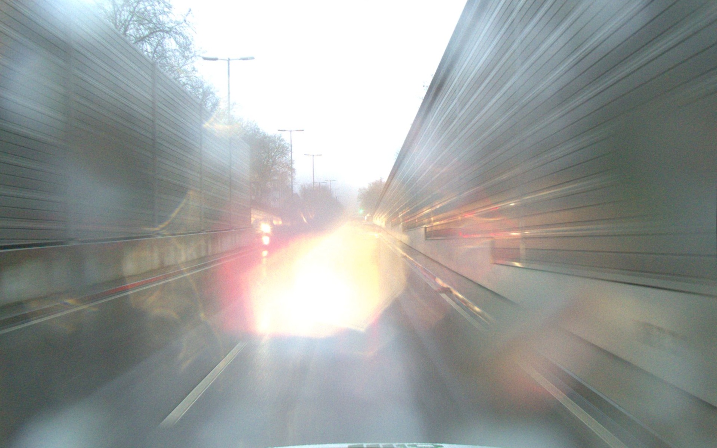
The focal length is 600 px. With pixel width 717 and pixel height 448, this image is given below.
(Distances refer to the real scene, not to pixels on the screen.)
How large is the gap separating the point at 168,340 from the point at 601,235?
5.43m

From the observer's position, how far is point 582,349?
6.88m

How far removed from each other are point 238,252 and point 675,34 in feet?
74.2

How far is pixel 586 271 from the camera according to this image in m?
7.34

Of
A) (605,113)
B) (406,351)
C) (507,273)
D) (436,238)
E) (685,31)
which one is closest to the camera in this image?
(685,31)

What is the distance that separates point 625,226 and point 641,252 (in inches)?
16.9

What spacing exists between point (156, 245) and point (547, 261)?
1123 cm

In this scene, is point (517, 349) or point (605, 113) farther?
point (517, 349)

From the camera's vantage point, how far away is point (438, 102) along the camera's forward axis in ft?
65.4

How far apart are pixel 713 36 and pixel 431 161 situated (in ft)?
59.1

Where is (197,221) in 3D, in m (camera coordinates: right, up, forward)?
(-5.80, -0.05, 20.97)

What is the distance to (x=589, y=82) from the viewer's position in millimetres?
7084

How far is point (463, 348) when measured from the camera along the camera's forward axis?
7.41 metres

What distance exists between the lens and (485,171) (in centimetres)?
1286

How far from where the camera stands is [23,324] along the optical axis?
880cm

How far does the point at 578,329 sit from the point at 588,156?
2025mm

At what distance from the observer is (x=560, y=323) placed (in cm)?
814

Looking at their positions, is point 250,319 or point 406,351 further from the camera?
point 250,319

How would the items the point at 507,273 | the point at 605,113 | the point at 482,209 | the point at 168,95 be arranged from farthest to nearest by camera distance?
the point at 168,95 > the point at 482,209 > the point at 507,273 > the point at 605,113

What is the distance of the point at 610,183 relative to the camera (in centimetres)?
659

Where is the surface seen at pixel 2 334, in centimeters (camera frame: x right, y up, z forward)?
(-485, -146, 809)

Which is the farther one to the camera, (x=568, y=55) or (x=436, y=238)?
(x=436, y=238)

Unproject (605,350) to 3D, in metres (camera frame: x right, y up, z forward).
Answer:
(2.64, -1.36, 6.61)
